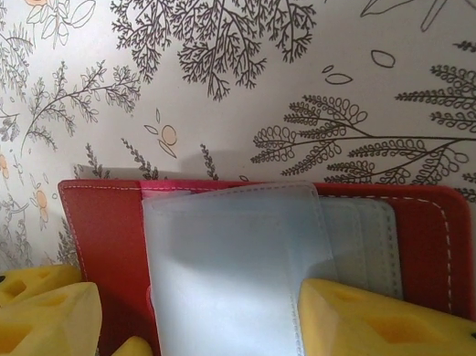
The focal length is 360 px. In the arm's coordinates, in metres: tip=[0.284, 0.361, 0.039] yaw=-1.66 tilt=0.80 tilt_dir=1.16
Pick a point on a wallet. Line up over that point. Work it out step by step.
Wallet: at (103, 209)
Spot straight below the gripper: (230, 279)
Offset right in the picture ≈ -0.073 m
Offset up in the picture ≈ 0.003 m
Picture right, in the arm's axes = (cos(yaw), sin(yaw)) = (cos(-1.66), sin(-1.66)) = (-0.089, -0.996)
Picture up, in the arm's axes = (-sin(yaw), cos(yaw)) = (0.996, -0.089)
Move = offset right · picture right + offset up · picture up = -0.073 · (-0.089, -0.996) + 0.003 · (0.996, -0.089) = (0.009, 0.072) m
Goal = tip + move = (0.284, 0.361) + (0.009, 0.072) = (0.293, 0.433) m
Length of the move = √(0.009² + 0.072²) = 0.073 m
Lined up before the move (within 0.02 m)? 0.073 ≥ 0.02, so no
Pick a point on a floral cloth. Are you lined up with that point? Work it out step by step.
Floral cloth: at (320, 61)
Spot straight below the gripper: (230, 279)
Offset right in the picture ≈ 0.018 m
Offset up in the picture ≈ 0.059 m
Picture right, in the arm's axes = (cos(yaw), sin(yaw)) = (cos(-1.66), sin(-1.66)) = (-0.089, -0.996)
Picture up, in the arm's axes = (-sin(yaw), cos(yaw)) = (0.996, -0.089)
Move = offset right · picture right + offset up · picture up = 0.018 · (-0.089, -0.996) + 0.059 · (0.996, -0.089) = (0.057, -0.023) m
Goal = tip + move = (0.284, 0.361) + (0.057, -0.023) = (0.341, 0.338) m
Length of the move = √(0.057² + (-0.023)²) = 0.061 m
Lined up (within 0.02 m)? 0.061 ≥ 0.02, so no
